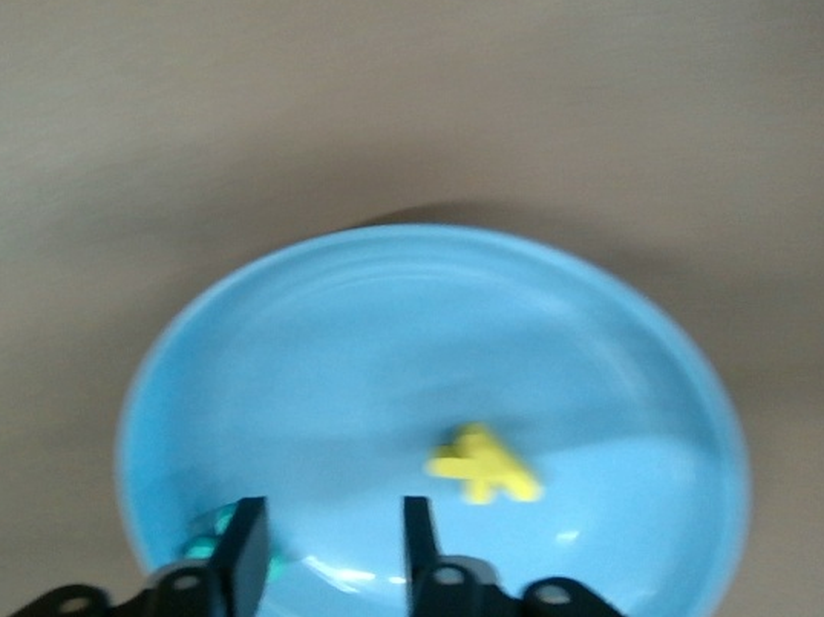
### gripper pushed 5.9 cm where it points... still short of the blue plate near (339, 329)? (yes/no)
no

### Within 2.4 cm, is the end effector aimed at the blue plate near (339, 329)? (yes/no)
no

